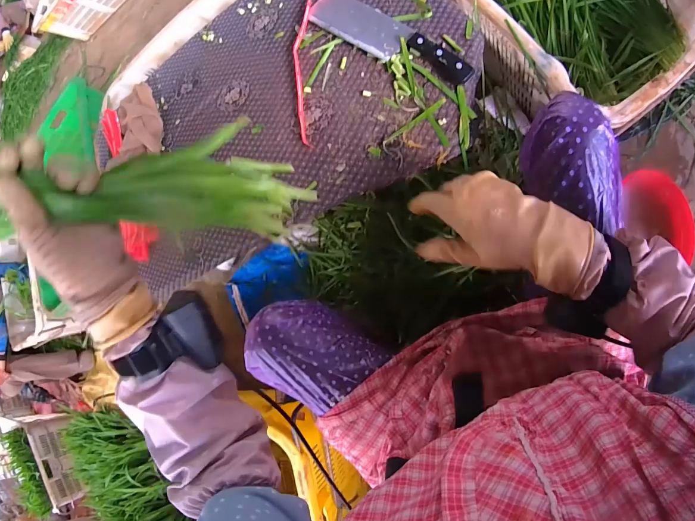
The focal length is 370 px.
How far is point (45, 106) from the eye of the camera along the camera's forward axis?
157.9cm

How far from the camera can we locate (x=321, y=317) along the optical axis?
510 millimetres

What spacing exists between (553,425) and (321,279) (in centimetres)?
68.4

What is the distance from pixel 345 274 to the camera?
2.495 ft

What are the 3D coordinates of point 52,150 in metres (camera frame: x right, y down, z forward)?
(-1.031, -0.415, 0.955)

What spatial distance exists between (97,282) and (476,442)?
0.29m

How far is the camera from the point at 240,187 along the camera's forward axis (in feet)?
0.99

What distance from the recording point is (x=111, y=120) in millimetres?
624

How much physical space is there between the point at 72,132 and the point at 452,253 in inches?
52.28

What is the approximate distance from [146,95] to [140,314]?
56.2 cm

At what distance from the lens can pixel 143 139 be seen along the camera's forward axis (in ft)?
1.86

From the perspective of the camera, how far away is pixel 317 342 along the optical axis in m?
0.47

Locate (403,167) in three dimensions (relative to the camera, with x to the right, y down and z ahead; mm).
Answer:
(73, -115, 453)

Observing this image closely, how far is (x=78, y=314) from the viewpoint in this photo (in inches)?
8.59

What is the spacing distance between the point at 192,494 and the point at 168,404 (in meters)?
0.08

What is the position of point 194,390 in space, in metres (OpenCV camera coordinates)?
(-0.124, 0.111, 0.275)

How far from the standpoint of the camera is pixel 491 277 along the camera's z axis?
556mm
